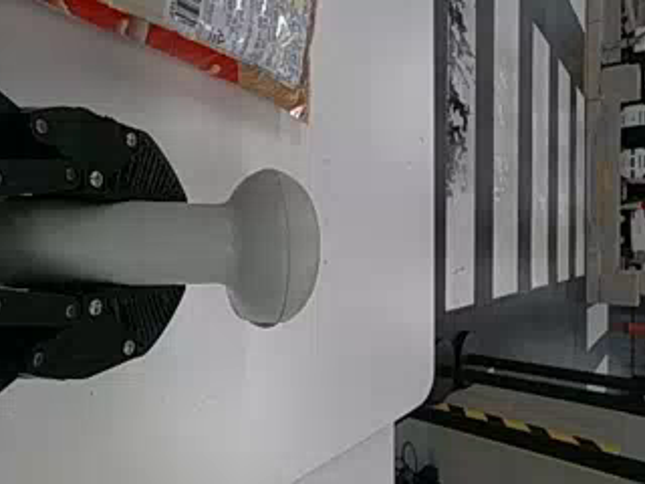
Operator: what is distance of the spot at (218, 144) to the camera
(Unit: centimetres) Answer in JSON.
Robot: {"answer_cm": 30.0}
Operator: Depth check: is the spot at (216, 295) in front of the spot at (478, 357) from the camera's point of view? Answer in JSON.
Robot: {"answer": true}
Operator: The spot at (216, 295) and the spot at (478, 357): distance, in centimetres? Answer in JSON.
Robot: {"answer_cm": 247.8}
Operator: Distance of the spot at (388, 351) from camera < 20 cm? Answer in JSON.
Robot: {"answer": false}
